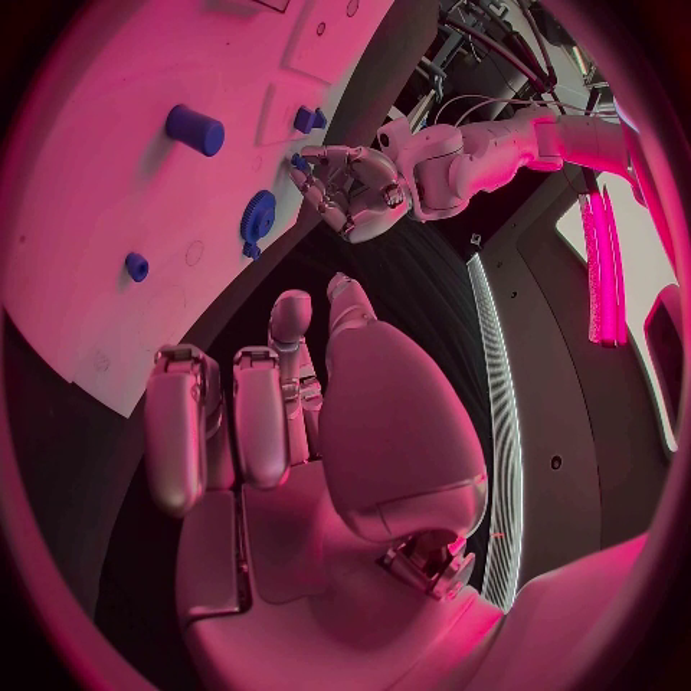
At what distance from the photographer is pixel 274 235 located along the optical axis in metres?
0.319

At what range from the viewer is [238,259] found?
0.804 ft

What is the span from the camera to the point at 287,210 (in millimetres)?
306

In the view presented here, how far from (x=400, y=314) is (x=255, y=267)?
3.058ft

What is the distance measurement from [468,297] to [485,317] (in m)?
0.360

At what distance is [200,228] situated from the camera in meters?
0.142

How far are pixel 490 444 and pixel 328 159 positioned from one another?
190.5 cm

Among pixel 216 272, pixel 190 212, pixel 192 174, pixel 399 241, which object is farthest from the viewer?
pixel 399 241

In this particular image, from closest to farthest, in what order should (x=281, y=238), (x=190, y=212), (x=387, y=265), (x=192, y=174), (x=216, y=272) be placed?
(x=192, y=174) → (x=190, y=212) → (x=216, y=272) → (x=281, y=238) → (x=387, y=265)

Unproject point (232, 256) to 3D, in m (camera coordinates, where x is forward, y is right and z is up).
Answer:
(0.226, -0.144, 0.093)

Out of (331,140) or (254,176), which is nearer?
(254,176)

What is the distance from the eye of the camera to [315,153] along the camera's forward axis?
0.196m

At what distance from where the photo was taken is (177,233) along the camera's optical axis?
0.118 m

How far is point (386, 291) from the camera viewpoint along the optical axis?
110.0cm

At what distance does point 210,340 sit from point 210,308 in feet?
0.234

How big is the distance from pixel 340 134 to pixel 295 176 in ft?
0.597

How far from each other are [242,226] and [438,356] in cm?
128.4

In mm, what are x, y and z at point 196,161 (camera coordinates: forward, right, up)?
(96, -107, 109)

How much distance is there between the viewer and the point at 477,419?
4.172 ft

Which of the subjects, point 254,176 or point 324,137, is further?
point 324,137

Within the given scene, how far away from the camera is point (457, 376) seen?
127.4 cm

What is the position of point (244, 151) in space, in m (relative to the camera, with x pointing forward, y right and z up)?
(0.135, -0.090, 0.144)
